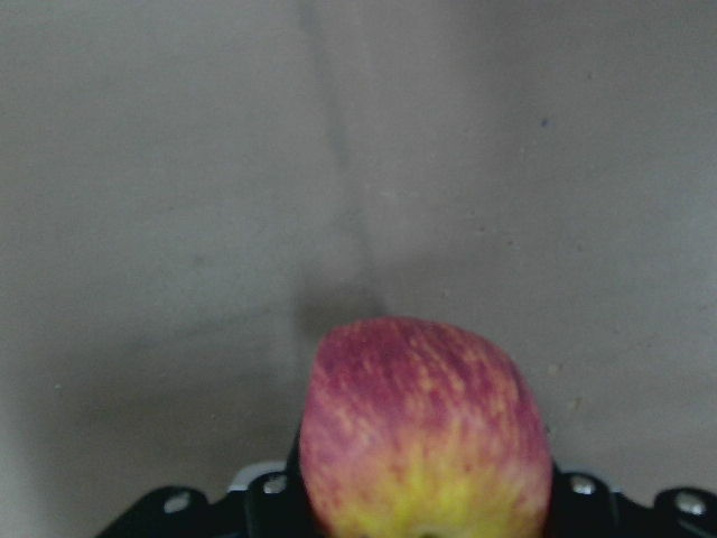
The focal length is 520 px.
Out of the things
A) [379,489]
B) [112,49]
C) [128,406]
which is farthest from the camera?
[128,406]

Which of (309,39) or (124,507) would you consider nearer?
(309,39)

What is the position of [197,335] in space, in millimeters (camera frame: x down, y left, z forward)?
(21, 53, 163)

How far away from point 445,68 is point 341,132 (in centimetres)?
3.5

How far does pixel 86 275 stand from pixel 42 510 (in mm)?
82

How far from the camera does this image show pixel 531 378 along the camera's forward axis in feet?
0.56

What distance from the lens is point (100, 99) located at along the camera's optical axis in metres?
0.15

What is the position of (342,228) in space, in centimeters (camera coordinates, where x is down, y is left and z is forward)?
(-1.2, 0.8, 15.8)

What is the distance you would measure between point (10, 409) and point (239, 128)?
115mm

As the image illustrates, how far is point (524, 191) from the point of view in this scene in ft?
0.52

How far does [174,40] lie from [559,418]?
166mm

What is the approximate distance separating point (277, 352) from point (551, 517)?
0.09 m

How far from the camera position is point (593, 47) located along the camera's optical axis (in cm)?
15.1

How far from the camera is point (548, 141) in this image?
0.510 feet

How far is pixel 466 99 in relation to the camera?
152mm

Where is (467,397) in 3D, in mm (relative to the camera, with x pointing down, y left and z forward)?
(26, -20, 106)

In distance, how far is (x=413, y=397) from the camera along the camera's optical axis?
4.17 inches

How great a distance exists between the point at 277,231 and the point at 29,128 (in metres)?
0.07

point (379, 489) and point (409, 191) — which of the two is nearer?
point (379, 489)

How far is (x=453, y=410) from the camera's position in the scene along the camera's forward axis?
4.10 inches

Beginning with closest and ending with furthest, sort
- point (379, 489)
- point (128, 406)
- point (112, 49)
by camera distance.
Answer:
1. point (379, 489)
2. point (112, 49)
3. point (128, 406)

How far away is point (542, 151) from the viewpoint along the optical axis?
0.16 metres

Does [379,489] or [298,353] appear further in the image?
[298,353]
